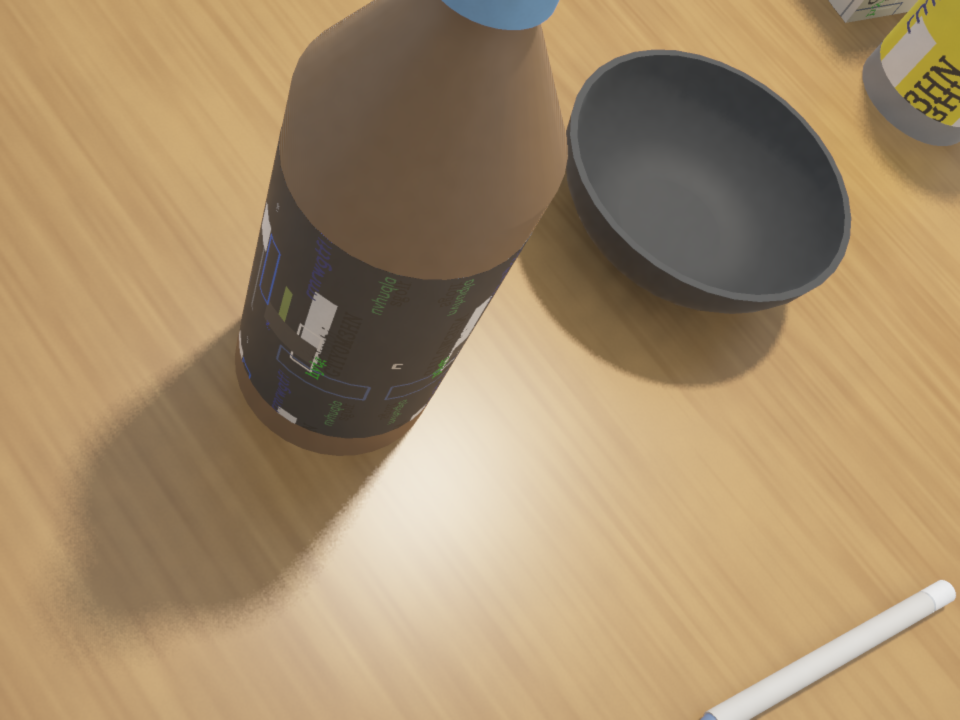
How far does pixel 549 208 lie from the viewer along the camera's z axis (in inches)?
16.36

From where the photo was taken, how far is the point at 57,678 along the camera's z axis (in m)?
0.278

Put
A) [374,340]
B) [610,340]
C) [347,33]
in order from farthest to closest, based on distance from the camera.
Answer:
[610,340] → [374,340] → [347,33]

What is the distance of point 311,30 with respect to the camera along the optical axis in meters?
0.421

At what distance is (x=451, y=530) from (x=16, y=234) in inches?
6.98

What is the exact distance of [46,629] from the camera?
0.283 metres

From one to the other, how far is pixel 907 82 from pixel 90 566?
0.435 m

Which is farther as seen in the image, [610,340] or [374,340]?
[610,340]

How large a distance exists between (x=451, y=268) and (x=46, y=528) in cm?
15.2

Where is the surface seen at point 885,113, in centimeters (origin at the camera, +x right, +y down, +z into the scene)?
(20.9, -12.7, 51.4)

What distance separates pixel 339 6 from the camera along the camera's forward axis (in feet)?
1.421

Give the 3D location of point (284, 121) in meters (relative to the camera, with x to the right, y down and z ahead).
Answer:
(-0.047, -0.057, 0.239)

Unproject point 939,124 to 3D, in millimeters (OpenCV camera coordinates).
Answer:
(232, -119, 504)

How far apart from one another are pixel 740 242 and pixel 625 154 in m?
0.063

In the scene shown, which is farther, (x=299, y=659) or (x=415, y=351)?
(x=299, y=659)

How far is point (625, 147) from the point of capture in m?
0.434

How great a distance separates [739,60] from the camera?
50.1cm

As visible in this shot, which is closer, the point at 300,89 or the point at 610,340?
the point at 300,89

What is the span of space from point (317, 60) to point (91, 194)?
6.29 inches

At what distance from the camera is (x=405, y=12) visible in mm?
209

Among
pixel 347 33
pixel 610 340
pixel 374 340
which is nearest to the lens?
pixel 347 33

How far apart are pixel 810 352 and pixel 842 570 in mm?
95

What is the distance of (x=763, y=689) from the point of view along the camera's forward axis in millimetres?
333
